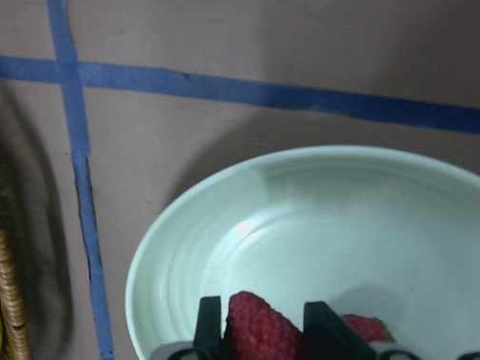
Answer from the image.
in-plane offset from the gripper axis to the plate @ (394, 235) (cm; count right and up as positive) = (5.3, 2.5)
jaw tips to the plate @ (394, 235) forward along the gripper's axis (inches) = 1.1
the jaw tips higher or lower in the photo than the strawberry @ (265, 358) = higher
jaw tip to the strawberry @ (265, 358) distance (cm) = 2.9
